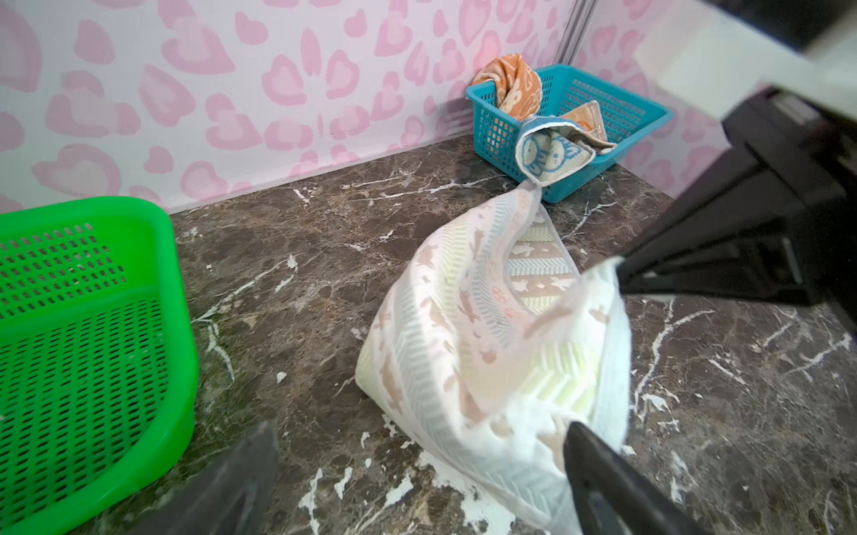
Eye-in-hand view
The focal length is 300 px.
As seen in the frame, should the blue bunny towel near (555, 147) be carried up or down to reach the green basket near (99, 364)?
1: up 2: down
2: down

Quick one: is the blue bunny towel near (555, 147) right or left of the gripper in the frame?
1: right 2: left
1: right

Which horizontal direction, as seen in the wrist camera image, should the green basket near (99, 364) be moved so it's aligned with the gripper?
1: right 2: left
1: right

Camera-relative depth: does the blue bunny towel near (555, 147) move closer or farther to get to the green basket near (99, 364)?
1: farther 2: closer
2: closer

